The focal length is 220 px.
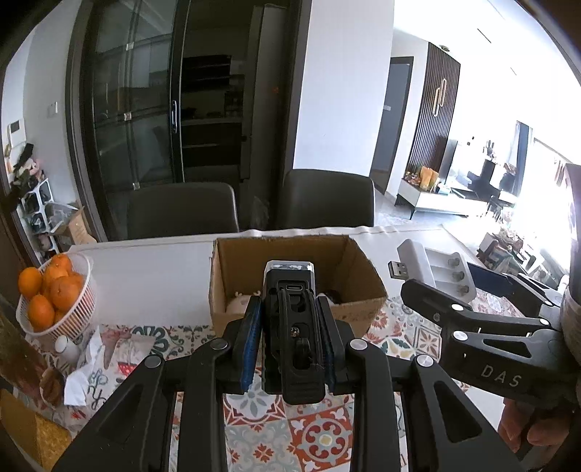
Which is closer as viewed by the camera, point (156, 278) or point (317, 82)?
point (156, 278)

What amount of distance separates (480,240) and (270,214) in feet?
9.755

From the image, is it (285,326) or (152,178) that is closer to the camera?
(285,326)

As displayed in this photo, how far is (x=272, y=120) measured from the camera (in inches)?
53.84

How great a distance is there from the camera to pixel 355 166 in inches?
58.58

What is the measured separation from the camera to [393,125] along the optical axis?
2.990 m

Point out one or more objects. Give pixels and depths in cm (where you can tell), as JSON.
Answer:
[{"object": "small white bottle", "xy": [65, 345]}, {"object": "open cardboard box", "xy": [362, 280], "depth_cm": 34.9}, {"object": "USB-C port", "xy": [294, 287], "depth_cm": 11.4}]

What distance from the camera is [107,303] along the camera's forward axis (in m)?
0.369

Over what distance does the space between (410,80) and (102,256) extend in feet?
10.924

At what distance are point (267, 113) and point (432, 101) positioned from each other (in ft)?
7.073

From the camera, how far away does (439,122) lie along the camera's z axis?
2063mm

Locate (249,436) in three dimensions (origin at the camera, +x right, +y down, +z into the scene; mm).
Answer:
(-55, 273, 233)

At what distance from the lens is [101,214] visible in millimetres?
1281

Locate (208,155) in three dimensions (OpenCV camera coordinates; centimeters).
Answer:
(-115.0, -131.3, 289.0)

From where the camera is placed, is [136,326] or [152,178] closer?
[136,326]

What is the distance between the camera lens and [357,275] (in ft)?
1.208

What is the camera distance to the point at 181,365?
7.0 cm

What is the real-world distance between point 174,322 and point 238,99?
316.3 cm
